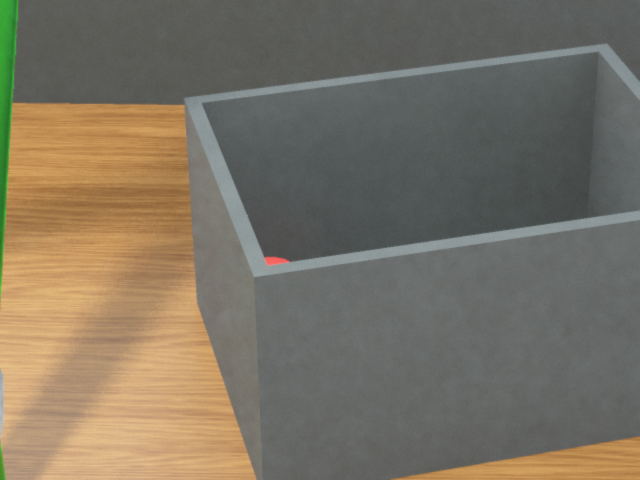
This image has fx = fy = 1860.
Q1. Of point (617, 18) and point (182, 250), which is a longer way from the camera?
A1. Point (617, 18).

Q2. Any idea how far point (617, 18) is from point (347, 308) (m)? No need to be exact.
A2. 0.9 m.

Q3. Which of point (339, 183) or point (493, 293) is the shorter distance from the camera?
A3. Point (493, 293).

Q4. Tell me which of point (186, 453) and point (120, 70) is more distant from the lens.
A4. Point (120, 70).

